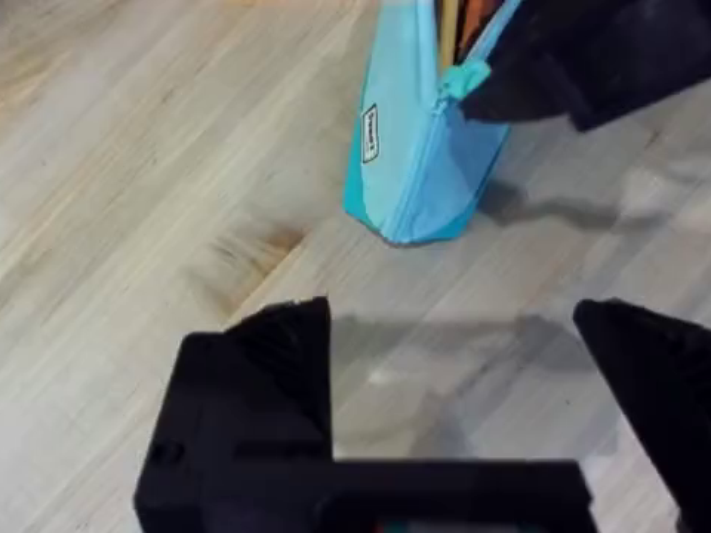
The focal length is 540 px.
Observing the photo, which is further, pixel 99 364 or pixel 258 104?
pixel 258 104

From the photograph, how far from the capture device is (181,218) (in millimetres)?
363

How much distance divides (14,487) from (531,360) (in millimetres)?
337

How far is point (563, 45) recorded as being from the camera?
6.21 inches

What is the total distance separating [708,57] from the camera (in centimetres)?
14.5

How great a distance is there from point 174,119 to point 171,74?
35 mm

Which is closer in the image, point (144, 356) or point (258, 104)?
point (144, 356)

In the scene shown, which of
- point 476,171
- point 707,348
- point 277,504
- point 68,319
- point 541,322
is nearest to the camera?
point 277,504

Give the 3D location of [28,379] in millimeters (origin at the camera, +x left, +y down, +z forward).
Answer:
(217, 75, 349)

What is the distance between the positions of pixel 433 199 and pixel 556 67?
136mm

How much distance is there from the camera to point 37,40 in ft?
1.30

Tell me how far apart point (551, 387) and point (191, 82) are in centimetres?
31.5

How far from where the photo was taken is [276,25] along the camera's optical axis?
1.262ft

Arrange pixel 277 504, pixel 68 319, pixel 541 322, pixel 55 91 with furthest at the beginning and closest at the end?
pixel 55 91
pixel 68 319
pixel 541 322
pixel 277 504

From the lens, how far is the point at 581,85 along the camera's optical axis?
16.3 cm

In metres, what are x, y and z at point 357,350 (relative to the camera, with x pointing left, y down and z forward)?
(-0.001, 0.052, 0.338)

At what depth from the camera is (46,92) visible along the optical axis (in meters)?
0.39

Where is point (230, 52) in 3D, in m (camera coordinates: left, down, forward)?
(0.090, -0.153, 0.383)

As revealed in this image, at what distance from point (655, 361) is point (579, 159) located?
0.21 m

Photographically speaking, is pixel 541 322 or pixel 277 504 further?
pixel 541 322

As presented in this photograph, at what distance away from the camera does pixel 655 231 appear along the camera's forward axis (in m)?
0.34

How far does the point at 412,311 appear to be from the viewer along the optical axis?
34.0 cm

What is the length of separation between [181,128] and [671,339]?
1.061ft
